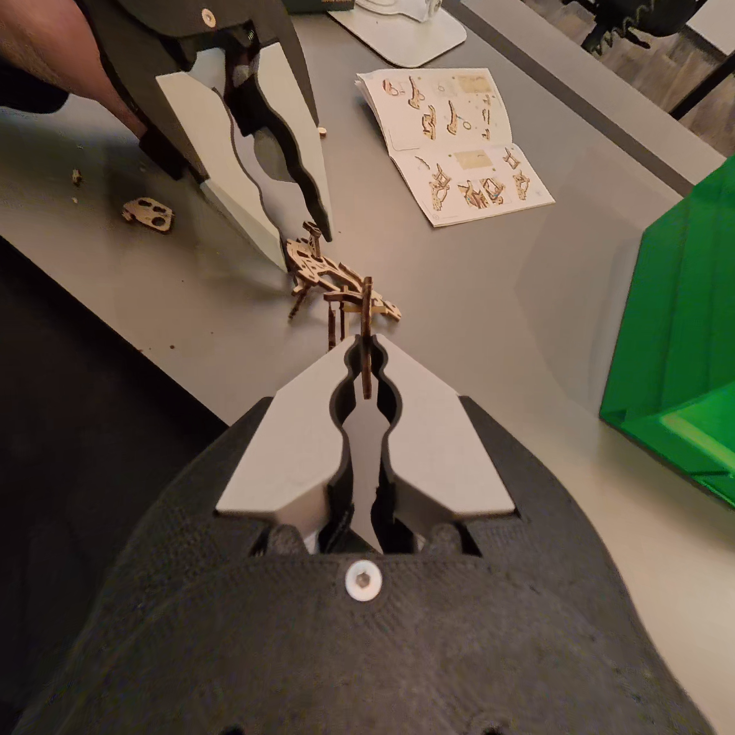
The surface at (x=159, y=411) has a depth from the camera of 17.5 centimetres.
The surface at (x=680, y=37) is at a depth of 266.9 centimetres.
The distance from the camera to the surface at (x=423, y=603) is 4.7 centimetres.
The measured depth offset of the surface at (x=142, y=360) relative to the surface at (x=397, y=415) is 9.1 centimetres.
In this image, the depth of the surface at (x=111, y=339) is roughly 18.0 centimetres.
